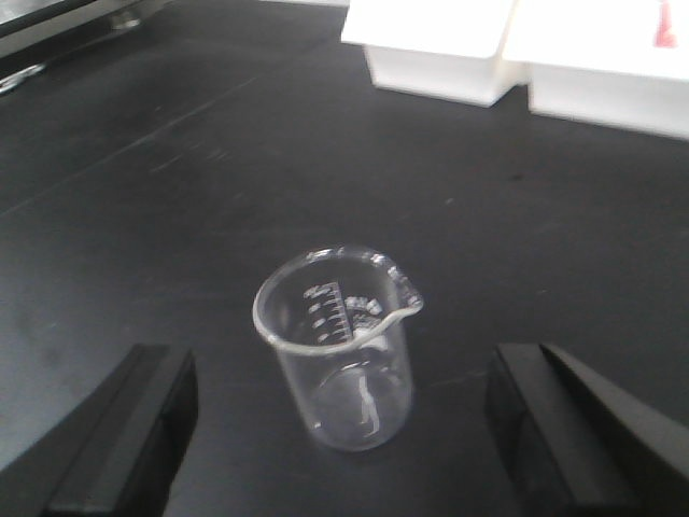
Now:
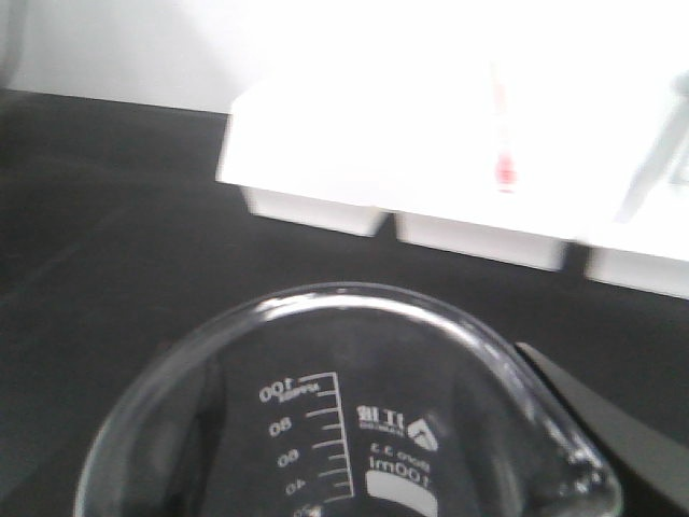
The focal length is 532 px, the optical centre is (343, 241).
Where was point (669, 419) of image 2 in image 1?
out of view
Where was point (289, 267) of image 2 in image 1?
[402, 129]
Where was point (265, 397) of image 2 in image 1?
moved
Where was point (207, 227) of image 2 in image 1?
[327, 95]
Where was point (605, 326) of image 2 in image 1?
out of view
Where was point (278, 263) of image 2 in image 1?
[391, 125]
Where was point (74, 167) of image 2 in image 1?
[217, 47]
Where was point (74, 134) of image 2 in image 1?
[221, 23]
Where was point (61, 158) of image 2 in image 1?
[207, 41]
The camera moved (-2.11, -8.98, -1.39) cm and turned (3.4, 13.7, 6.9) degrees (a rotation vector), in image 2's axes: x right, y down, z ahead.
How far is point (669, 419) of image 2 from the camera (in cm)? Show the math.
Match in image 1: out of view, so can't triangulate
Depth by eye: about 32.0 cm
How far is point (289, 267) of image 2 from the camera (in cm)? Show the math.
Match in image 1: (402, 129)
Lens distortion: small
With the camera's turn undone = (402, 129) rotated by (-3.4, -13.7, -6.9) degrees = (263, 163)
Disparity in y = 163 - 267 = -104 px
Pixels from centre = 163 - 241 = -78 px
Depth = (focal length * move down - pixels from centre * move ahead) / disparity = (532 * (-8.98) - (-78) * (-1.39)) / (-104) = (-4777.36 - 108.42) / (-104) = -4885.78 / (-104) = 47.0 cm
